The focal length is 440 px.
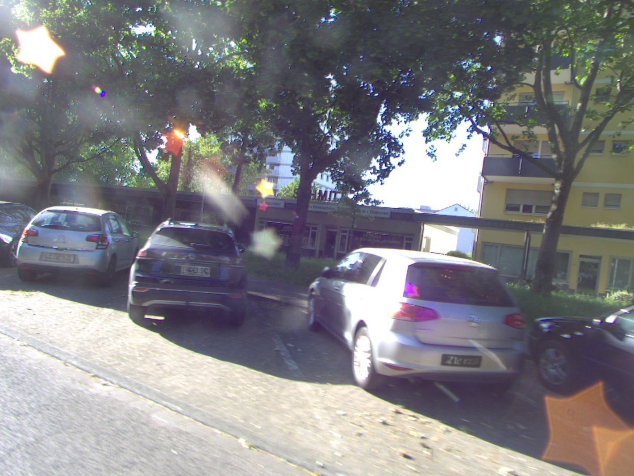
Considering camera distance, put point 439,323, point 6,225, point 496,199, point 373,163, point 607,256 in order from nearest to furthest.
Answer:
point 439,323 → point 6,225 → point 373,163 → point 607,256 → point 496,199

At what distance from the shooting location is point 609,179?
23.9 m

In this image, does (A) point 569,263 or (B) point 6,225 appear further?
(A) point 569,263

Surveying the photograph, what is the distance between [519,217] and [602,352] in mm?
23186

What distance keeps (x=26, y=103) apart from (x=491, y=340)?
937 inches

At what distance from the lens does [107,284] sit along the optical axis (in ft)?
29.5

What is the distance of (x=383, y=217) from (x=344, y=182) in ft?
26.0

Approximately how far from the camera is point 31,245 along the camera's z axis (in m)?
8.33

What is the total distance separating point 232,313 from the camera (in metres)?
6.70

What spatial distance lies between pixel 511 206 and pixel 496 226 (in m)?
4.48

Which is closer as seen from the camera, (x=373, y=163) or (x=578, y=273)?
(x=373, y=163)

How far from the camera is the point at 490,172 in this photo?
2490 centimetres

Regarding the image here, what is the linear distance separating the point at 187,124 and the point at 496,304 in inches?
387

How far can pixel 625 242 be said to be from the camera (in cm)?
2156

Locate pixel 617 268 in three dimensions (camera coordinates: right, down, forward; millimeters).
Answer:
(16306, 1582, 23830)

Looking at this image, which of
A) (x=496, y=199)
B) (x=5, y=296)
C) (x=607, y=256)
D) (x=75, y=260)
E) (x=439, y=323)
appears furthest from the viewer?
(x=496, y=199)

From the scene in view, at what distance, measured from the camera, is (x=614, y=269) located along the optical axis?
2391 centimetres

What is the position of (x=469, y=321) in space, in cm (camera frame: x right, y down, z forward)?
(146, 77, 419)

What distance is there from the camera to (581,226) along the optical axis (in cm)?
2435

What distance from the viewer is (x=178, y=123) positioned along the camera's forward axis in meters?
11.0

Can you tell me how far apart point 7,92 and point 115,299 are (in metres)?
20.8

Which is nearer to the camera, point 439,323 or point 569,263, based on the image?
point 439,323

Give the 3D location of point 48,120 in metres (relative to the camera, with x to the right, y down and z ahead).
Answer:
(-12.87, -5.39, 21.25)
